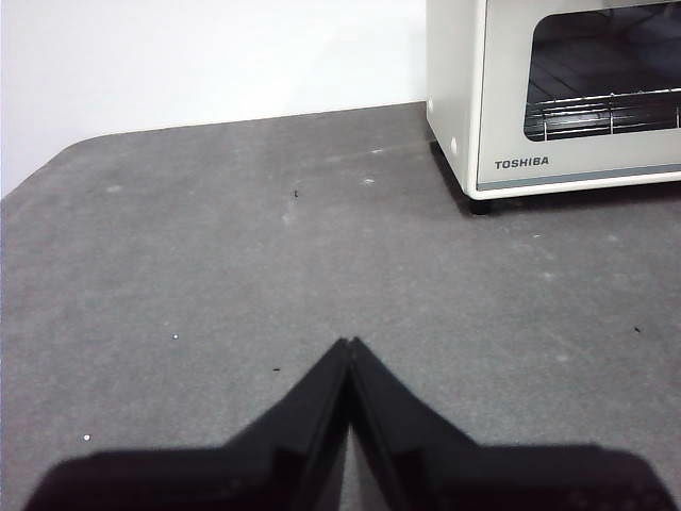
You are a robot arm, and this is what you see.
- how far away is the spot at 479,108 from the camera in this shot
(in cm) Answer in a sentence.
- Looking through the camera, the spot at 479,108 is about 35.1 cm away.
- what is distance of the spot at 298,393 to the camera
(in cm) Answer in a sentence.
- The camera is separated from the spot at 298,393 by 9.8 cm.
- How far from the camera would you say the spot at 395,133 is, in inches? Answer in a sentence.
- The estimated depth of the spot at 395,133 from the camera is 23.9 in.
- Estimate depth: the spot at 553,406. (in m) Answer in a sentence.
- Seen from the camera, the spot at 553,406 lies at a depth of 0.251 m.
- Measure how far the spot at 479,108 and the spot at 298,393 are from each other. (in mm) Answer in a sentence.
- distance from the spot at 479,108 to the spot at 298,393 is roughly 305 mm
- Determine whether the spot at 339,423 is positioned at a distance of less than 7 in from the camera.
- Yes
